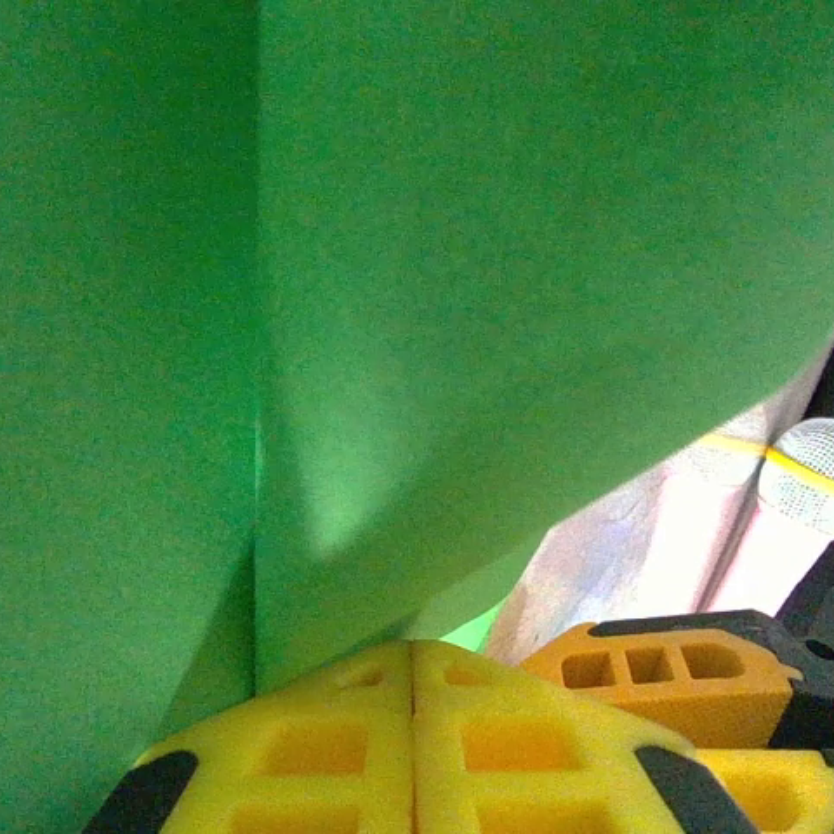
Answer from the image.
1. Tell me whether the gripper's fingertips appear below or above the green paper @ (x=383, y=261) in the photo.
below
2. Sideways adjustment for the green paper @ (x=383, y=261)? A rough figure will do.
left: 3 mm
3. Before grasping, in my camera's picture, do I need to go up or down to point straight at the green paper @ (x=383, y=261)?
up
